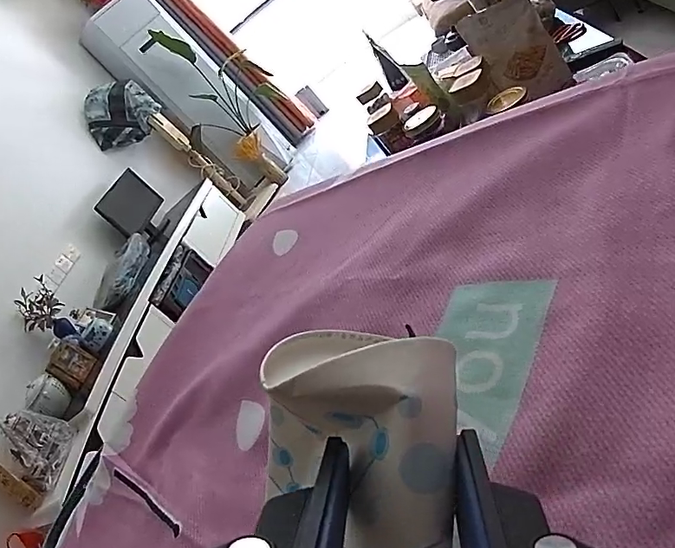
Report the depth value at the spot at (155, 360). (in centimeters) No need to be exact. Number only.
38

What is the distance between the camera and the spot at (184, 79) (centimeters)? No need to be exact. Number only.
307

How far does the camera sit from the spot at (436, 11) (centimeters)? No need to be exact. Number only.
209

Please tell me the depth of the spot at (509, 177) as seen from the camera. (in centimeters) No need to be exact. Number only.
24

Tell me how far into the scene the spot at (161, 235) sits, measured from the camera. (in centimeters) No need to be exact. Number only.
261

